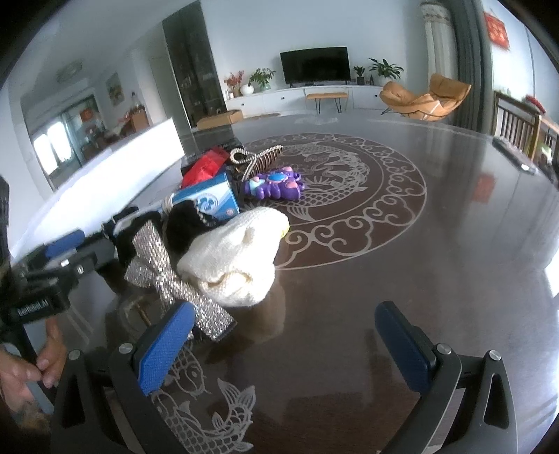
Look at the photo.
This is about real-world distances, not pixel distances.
<question>Work out how far pixel (208, 405) is from pixel (140, 349). Reply in plain English.</question>
<answer>Looks like 7.5 cm.</answer>
<question>Estimate how far from the lens pixel (350, 195) is. Reply in plain English.</question>
<answer>The depth is 22.6 cm.</answer>
<question>Compute the depth of pixel (329, 75) in camera coordinates. Reply in plain English.</question>
<answer>About 210.1 cm.</answer>
<question>How far apart, point to point, are pixel (350, 195) and pixel (329, 75)? Reply in plain English.</question>
<answer>281.8 cm or so.</answer>
<question>Figure out whether pixel (140, 349) or pixel (208, 405) is nearer the camera. Reply in plain English.</question>
<answer>Pixel (140, 349), it seems.</answer>
